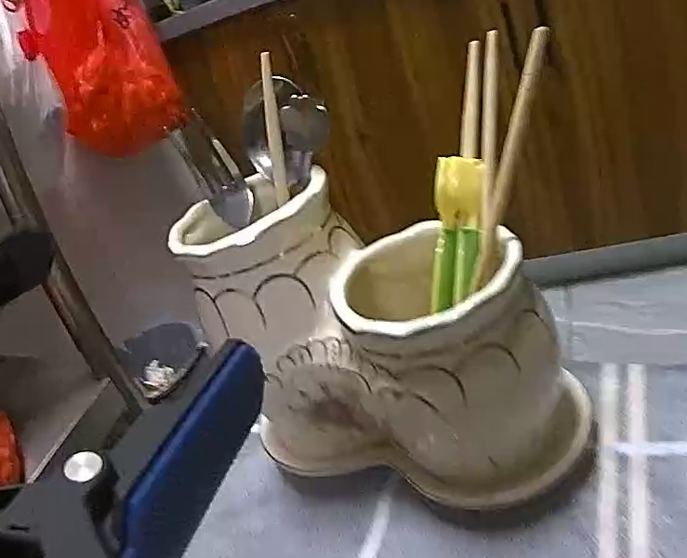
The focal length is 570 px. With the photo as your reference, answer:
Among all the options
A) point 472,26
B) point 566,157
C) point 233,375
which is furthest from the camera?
point 566,157

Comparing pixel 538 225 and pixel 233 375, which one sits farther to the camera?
pixel 538 225

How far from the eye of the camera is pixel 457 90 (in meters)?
1.022

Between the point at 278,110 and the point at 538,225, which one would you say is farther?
the point at 538,225

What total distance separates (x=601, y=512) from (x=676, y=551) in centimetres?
4.2

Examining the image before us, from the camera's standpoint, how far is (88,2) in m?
0.837

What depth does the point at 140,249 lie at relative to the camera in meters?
1.149

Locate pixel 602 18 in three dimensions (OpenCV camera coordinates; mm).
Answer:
(447, -460, 860)

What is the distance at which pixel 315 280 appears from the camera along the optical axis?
0.820 feet

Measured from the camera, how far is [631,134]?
96.1cm

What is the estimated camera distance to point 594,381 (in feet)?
0.963

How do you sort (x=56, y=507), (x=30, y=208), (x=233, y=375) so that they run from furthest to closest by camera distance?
(x=30, y=208)
(x=233, y=375)
(x=56, y=507)

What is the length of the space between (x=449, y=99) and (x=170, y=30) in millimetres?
625

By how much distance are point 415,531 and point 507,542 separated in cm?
4.7

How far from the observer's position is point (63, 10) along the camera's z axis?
800 millimetres

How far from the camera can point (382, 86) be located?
3.489 ft

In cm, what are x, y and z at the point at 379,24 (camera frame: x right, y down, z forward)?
(5.4, -47.2, 99.7)

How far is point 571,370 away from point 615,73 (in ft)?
2.686

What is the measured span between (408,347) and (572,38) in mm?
908

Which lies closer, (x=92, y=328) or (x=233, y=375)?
(x=233, y=375)

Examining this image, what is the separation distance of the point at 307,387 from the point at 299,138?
115mm

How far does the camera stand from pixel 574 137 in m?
1.000

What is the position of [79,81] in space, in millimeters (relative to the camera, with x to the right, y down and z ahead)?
(-471, -307, 869)
